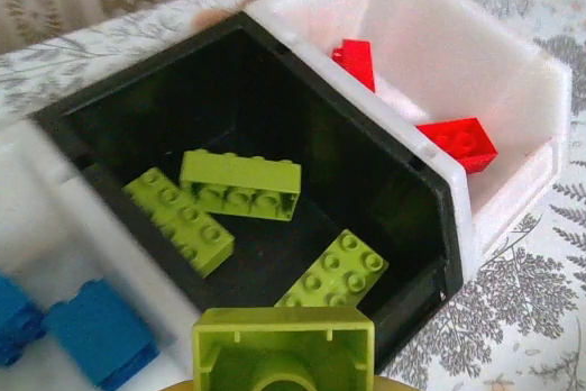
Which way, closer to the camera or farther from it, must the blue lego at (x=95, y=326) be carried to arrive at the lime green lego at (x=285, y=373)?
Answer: Closer
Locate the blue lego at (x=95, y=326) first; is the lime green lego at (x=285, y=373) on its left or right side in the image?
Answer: Right
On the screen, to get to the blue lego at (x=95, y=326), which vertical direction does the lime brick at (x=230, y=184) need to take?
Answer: Down
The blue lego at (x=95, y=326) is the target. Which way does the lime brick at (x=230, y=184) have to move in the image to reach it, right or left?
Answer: Left
